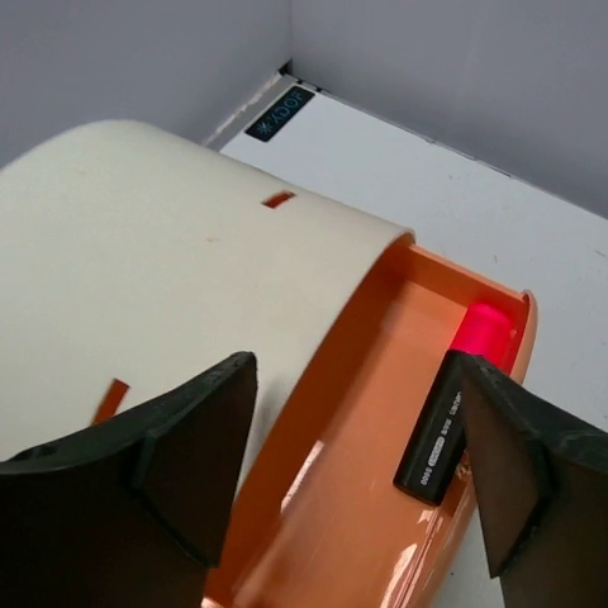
**Question:** Please say distance from gripper finger tip until the pink highlighter. In millimeters, please. Roughly is fine. Reply in plain English.
**Answer:** Around 128 millimeters, I'd say.

